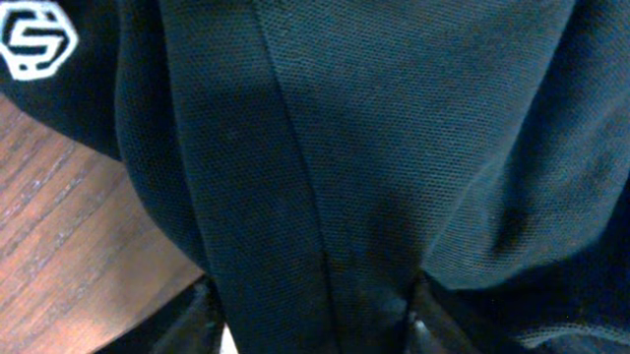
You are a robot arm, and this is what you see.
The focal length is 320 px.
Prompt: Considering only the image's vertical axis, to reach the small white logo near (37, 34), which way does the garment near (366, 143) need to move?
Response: up

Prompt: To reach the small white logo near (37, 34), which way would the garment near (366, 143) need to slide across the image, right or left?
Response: left

